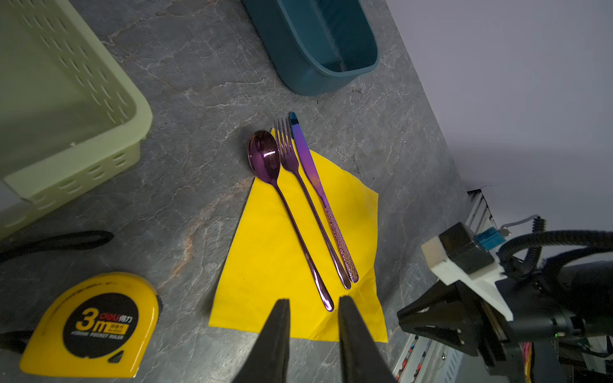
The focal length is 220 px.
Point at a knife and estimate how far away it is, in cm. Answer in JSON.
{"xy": [306, 155], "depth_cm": 28.2}
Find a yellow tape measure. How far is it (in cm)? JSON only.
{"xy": [89, 325], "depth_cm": 13.2}
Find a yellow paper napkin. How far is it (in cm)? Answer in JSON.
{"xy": [275, 262], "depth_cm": 23.1}
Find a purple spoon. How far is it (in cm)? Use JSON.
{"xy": [265, 155], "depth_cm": 23.0}
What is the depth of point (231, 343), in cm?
19.4
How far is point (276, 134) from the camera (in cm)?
26.5
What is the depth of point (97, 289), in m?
0.136
